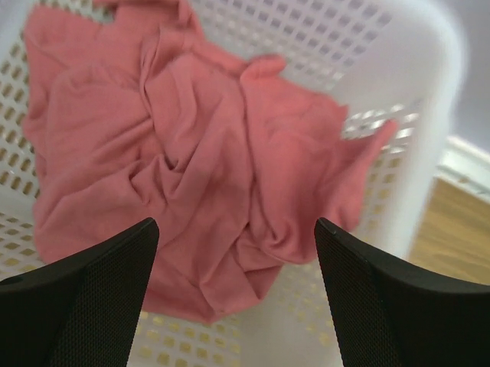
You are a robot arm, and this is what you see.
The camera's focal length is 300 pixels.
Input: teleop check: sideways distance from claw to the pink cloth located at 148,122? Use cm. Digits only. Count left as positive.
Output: 6.5
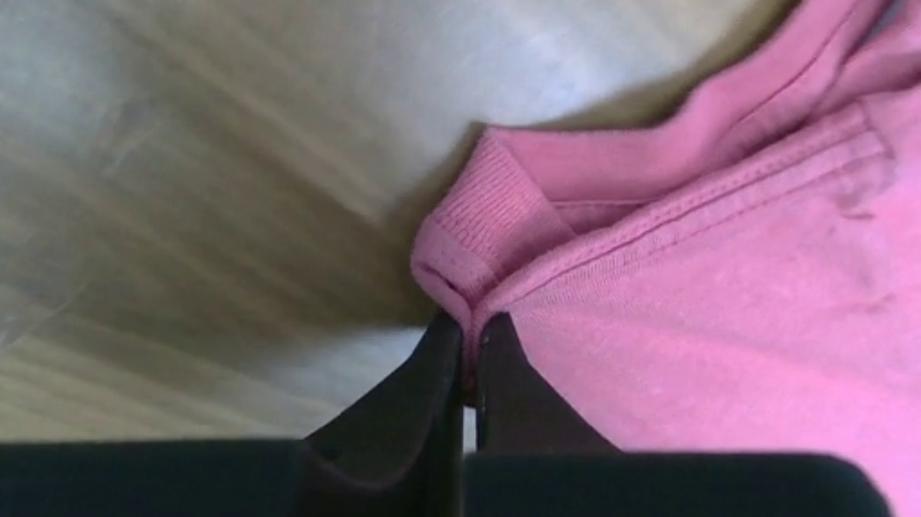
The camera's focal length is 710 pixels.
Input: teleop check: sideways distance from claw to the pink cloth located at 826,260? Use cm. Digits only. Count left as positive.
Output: -8.4
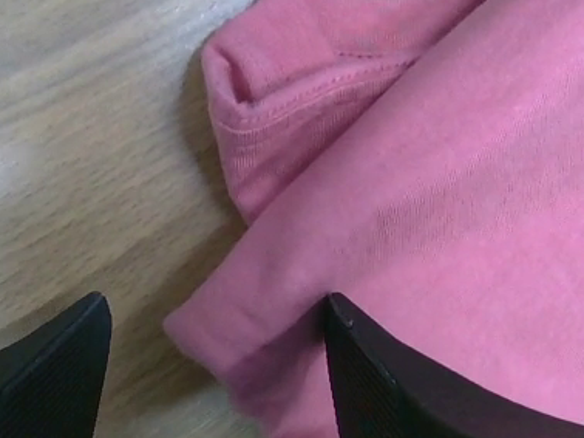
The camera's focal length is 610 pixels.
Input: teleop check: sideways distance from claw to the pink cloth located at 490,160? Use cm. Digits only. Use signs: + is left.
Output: -7.2
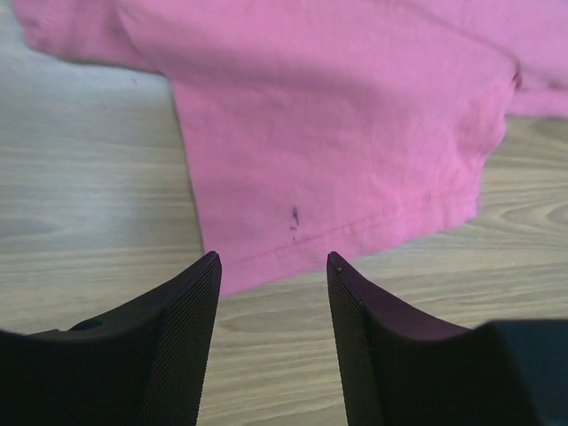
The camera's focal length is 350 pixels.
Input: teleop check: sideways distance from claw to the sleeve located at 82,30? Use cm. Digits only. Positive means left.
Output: 8.5
